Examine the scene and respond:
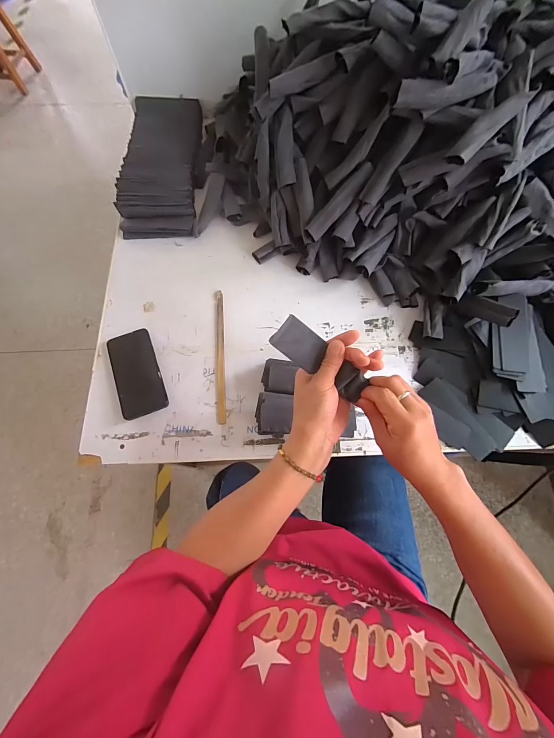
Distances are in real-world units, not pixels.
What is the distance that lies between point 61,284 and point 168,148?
115.0 centimetres

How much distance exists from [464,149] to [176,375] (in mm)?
579

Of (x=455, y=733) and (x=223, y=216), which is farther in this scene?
(x=223, y=216)

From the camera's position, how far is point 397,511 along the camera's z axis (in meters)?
0.546

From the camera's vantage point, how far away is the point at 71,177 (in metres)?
1.808

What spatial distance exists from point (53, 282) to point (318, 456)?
1.727 m

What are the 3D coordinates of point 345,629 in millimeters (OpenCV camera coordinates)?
(58, 221, 258)

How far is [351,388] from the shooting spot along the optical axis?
36.4 cm

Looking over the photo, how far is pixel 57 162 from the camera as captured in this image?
6.150 ft

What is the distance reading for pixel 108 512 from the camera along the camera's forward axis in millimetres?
1195

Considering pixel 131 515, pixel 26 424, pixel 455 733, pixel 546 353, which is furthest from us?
pixel 26 424

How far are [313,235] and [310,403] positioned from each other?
37.5cm

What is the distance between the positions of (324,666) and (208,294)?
0.578 metres

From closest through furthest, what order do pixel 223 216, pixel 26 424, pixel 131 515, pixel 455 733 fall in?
pixel 455 733 < pixel 223 216 < pixel 131 515 < pixel 26 424

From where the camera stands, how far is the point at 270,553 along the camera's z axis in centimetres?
41.4

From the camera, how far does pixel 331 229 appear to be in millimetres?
577

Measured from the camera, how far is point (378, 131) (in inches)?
19.83

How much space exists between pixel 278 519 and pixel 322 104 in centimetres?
66.0

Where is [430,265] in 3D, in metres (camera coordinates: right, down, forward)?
(0.297, -0.202, 0.590)

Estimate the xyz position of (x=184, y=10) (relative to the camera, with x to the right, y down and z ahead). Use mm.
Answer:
(-195, -753, 640)

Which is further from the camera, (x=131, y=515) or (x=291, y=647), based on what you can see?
(x=131, y=515)

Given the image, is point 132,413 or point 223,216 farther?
point 223,216

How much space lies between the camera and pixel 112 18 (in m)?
0.627
